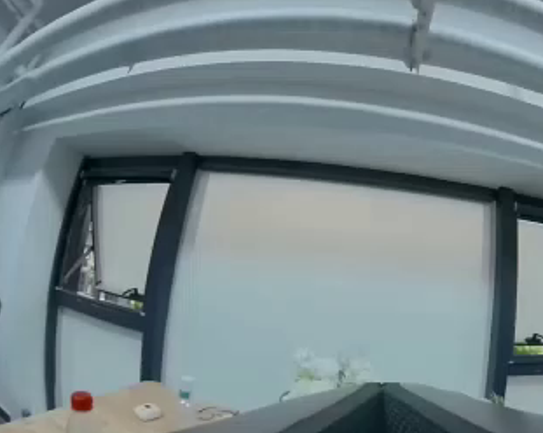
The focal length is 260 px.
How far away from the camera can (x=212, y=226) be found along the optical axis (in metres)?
1.387

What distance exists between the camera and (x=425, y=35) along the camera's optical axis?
67.2 centimetres

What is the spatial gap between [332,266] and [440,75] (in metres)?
0.915

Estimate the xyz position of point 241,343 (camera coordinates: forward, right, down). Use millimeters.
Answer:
(1176, -162, 569)

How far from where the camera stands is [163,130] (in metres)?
1.299

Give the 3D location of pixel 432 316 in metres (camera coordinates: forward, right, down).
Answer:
(0.957, 0.688, 0.445)

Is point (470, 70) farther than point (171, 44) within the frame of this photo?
No

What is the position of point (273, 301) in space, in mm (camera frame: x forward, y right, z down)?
(1188, -4, 380)

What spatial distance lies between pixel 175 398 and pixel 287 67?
1.290 metres

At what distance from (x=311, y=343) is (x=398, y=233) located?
64.7 cm

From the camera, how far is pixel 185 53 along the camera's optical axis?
3.392 ft

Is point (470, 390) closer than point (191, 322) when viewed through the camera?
Yes

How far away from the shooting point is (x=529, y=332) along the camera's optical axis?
33.18 inches

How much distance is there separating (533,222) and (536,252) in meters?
0.173

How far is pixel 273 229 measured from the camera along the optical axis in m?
1.288

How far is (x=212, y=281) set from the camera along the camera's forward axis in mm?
1301

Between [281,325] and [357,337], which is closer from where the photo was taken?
[357,337]

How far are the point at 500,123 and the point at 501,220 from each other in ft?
1.524

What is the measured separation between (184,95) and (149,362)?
49.31 inches

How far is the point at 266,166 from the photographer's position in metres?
1.349

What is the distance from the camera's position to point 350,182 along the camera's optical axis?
1233mm
